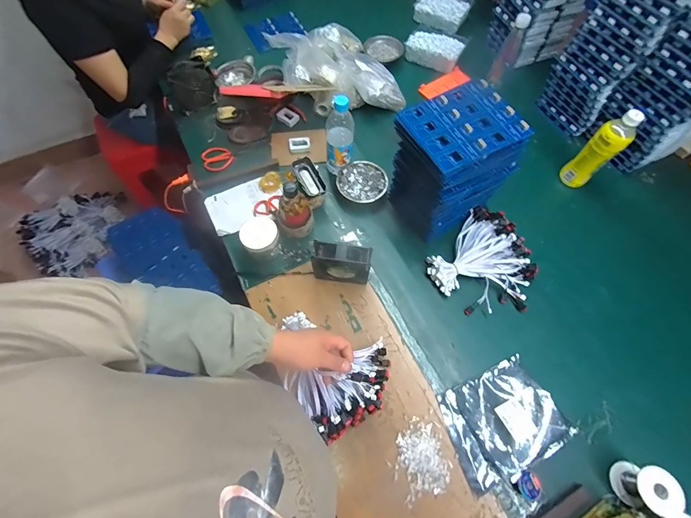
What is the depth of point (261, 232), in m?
0.682
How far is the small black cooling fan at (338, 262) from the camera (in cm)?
66.3
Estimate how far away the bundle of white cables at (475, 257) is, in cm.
70.2
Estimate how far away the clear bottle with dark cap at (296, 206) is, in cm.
69.3
